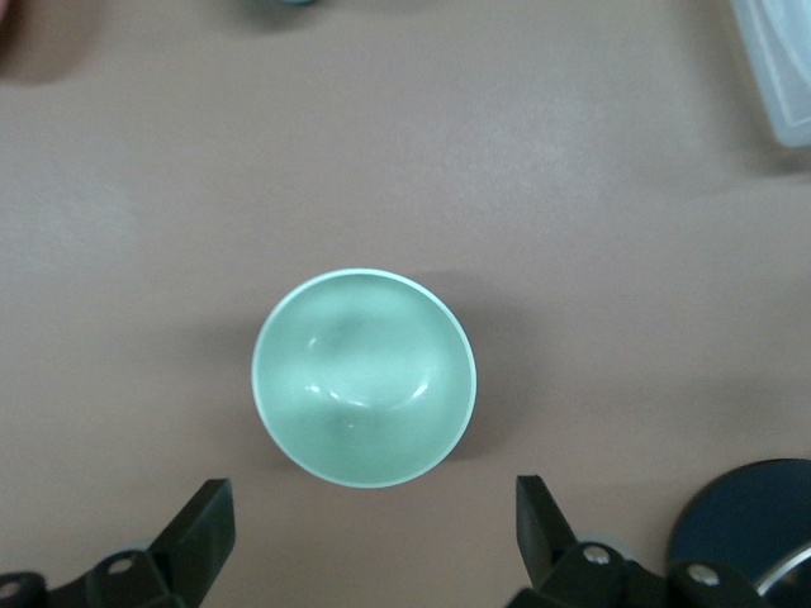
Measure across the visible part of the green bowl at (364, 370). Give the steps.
Physical size ≈ 13.8 cm
Edges: (252, 378), (475, 378)
Size in pixels = 475 - 252 = 223 px
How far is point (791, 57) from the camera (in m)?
0.26
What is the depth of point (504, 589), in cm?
35.9
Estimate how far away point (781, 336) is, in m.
0.32
